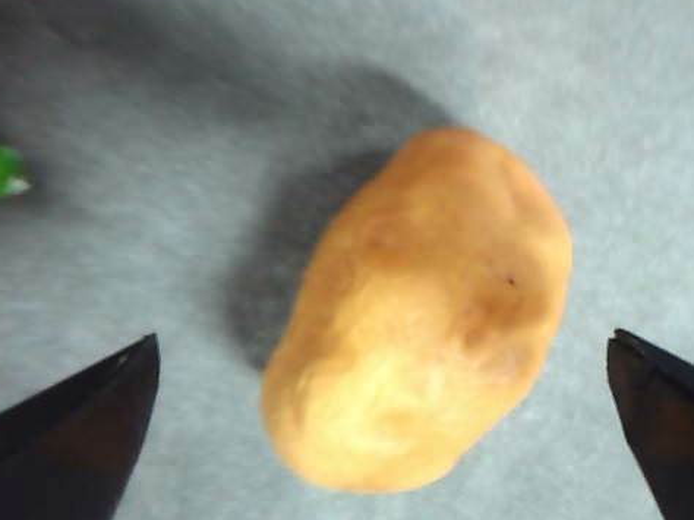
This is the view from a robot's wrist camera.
The left-right offset of the yellow vegetable at [428, 311] with respect to the end effector is 0.9 centimetres right.
The remaining forward travel before the fingers are even with the yellow vegetable at [428, 311] is 1.2 centimetres.
To bring the jaws onto the yellow vegetable at [428, 311] vertically in the wrist view, the gripper should travel 0.3 centimetres up.
